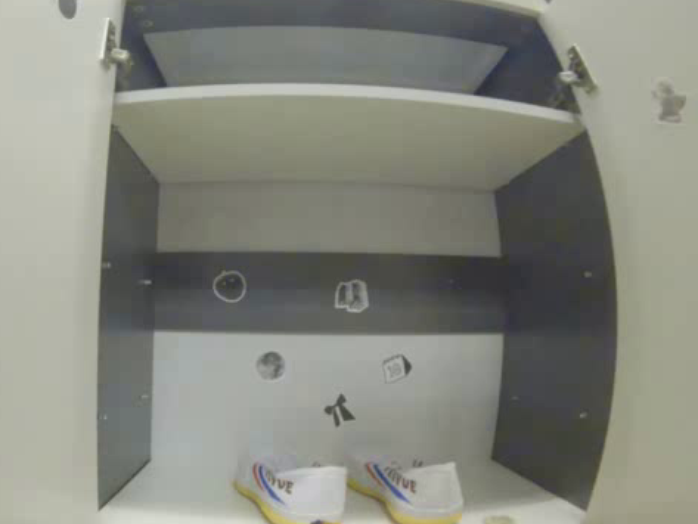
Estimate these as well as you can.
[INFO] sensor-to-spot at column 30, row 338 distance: 236 millimeters
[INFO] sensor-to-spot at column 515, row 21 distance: 522 millimeters
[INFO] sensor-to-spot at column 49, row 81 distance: 262 millimeters
